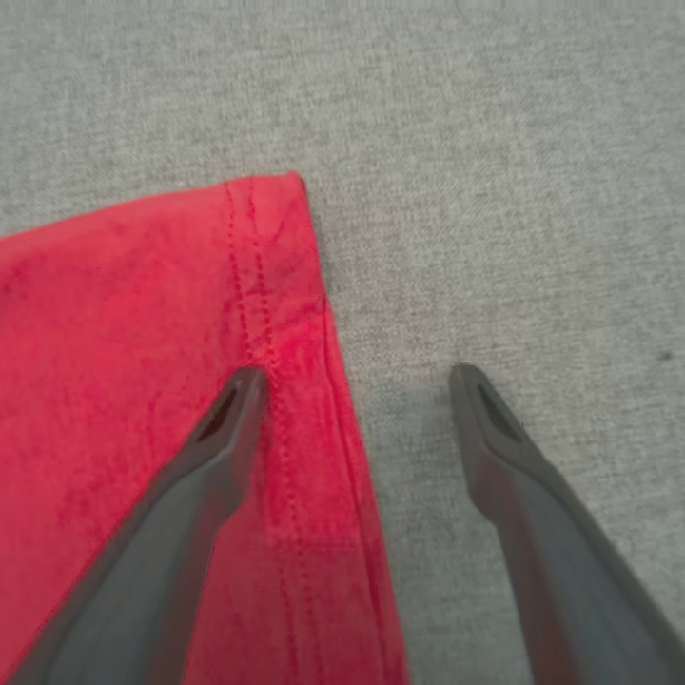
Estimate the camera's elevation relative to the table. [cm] 10 cm
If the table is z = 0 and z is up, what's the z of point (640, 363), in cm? 0 cm
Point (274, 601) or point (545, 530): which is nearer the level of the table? point (274, 601)
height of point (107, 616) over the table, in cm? 4 cm
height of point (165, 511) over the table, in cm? 3 cm
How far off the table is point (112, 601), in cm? 4 cm
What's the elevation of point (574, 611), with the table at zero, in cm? 4 cm
